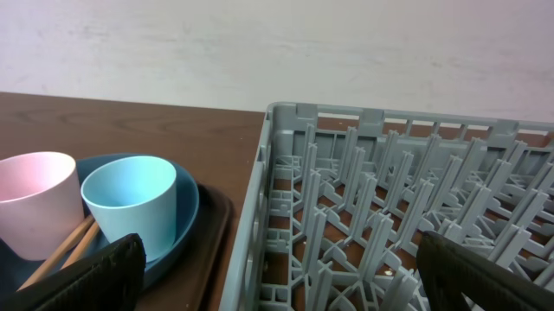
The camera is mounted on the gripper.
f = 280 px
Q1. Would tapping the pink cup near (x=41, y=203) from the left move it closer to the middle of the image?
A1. Yes.

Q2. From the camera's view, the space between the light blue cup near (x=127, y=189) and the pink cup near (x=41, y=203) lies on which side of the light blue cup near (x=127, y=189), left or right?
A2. Left.

